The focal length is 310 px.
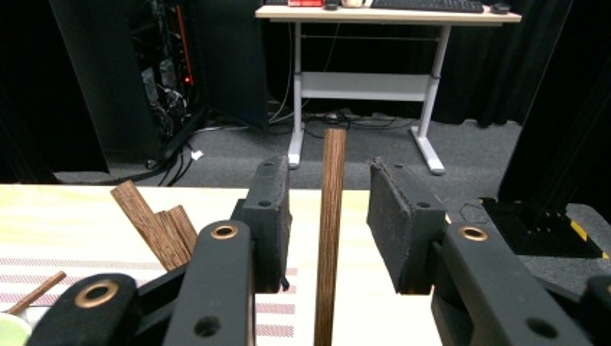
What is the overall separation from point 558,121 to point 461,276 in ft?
4.254

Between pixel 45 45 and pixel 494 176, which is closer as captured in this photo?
pixel 45 45

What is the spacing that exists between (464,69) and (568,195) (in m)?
0.993

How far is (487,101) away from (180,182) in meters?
1.855

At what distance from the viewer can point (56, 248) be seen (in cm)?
37.4

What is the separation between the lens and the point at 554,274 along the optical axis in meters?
1.107

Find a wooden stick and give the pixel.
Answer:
(329, 238)

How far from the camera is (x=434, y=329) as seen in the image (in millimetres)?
292

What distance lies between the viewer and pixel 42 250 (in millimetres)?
373

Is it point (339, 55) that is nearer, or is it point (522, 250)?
point (522, 250)

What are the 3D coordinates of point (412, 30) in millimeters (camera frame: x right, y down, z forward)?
(570, -747, 1638)

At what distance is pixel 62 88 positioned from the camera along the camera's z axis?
45.34 inches

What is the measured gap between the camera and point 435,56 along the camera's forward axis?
1584 millimetres

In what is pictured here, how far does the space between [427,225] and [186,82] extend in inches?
77.48

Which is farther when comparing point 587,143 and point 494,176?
point 494,176

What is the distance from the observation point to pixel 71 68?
111.3 cm

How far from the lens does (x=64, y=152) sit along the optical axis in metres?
1.294

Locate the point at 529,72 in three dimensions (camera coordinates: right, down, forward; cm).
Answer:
(132.8, -59.1, 183.1)
